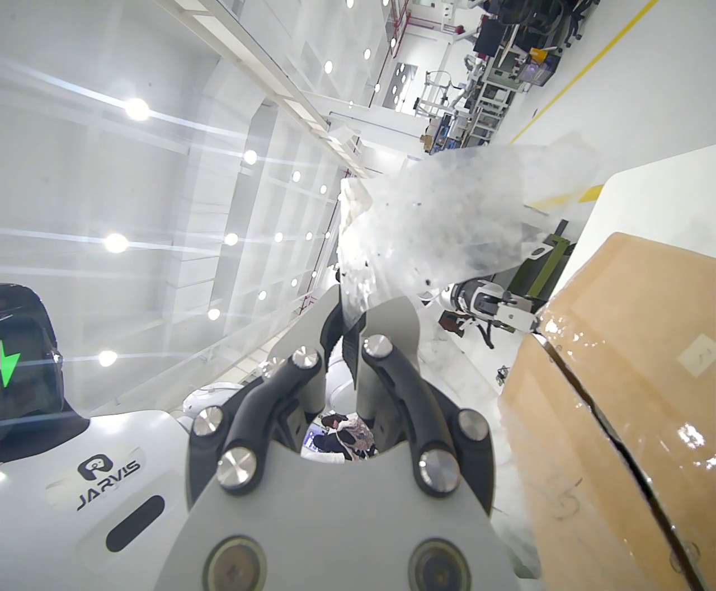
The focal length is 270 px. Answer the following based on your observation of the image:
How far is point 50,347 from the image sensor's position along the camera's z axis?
390 mm

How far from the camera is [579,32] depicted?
2591 millimetres

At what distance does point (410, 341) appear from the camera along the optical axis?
9.7 centimetres

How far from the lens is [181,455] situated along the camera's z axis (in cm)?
35.5

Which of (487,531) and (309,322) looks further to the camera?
(309,322)

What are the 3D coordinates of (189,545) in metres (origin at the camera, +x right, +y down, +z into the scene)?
(-0.028, 0.047, 0.044)

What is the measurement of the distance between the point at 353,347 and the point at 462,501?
0.067 m

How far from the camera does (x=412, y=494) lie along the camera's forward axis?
0.175 feet

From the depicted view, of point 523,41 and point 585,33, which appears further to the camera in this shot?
point 523,41

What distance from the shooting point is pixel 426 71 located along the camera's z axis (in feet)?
19.484

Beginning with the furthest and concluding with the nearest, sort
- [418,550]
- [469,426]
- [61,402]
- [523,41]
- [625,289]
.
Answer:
[523,41]
[61,402]
[625,289]
[469,426]
[418,550]

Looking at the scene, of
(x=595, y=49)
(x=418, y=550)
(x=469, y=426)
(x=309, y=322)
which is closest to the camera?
(x=418, y=550)

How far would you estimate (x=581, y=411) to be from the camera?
0.645ft

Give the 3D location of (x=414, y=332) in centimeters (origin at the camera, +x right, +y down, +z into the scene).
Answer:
(2.5, 1.7, 9.9)

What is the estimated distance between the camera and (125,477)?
0.943ft

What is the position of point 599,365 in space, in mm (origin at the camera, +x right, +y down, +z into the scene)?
(199, 62, 193)

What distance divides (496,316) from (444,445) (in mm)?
304

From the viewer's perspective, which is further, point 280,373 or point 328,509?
point 280,373

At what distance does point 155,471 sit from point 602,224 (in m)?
0.827

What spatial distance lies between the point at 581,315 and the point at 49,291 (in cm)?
398.8

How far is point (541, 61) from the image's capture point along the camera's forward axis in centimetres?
315.0

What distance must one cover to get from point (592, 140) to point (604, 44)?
3.760ft

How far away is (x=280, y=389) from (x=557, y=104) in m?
3.964
